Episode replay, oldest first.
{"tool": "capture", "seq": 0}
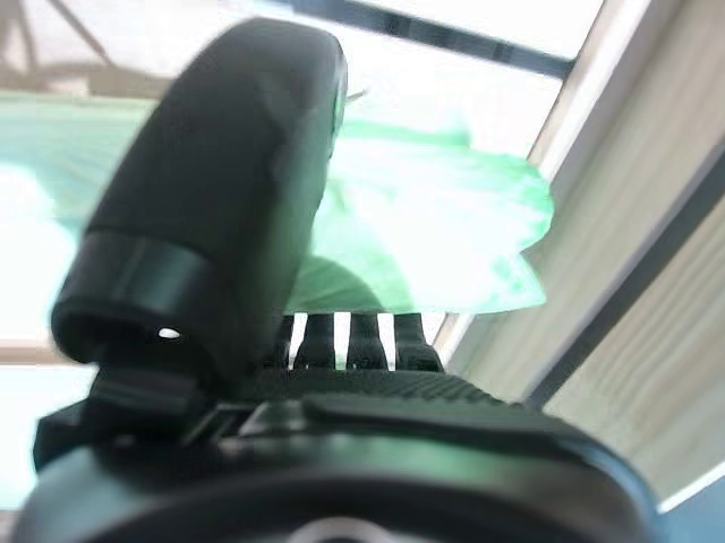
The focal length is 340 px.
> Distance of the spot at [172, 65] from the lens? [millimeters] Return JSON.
{"estimate_mm": 136}
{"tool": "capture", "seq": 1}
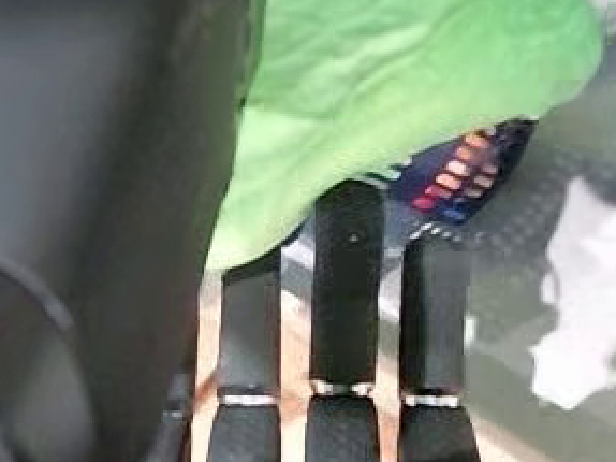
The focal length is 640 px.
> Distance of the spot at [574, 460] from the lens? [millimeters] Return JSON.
{"estimate_mm": 653}
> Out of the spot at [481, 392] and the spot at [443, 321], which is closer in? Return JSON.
{"estimate": "spot at [443, 321]"}
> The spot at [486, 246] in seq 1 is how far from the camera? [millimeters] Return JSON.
{"estimate_mm": 786}
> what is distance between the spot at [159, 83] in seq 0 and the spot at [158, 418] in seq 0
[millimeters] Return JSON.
{"estimate_mm": 140}
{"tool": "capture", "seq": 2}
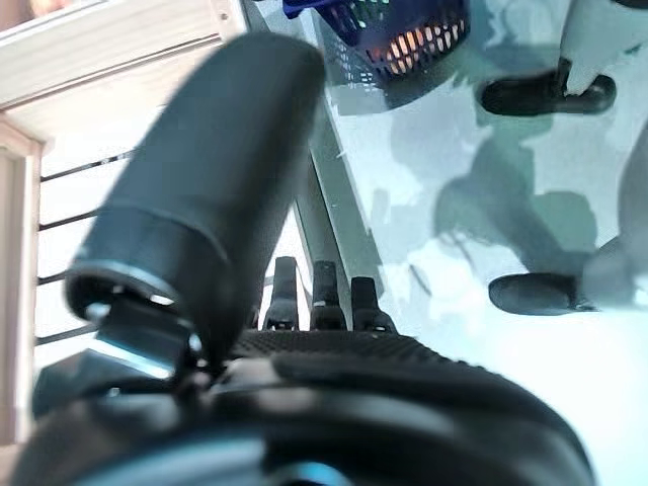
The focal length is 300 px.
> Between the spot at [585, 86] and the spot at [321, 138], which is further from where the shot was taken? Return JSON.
{"estimate": "spot at [321, 138]"}
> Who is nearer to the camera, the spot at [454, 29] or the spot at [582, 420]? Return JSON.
{"estimate": "spot at [582, 420]"}
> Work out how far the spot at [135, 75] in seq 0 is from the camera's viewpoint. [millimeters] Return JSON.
{"estimate_mm": 136}
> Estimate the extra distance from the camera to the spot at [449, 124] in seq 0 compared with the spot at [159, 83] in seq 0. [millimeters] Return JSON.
{"estimate_mm": 23}
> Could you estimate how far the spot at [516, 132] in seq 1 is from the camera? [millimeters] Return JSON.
{"estimate_mm": 752}
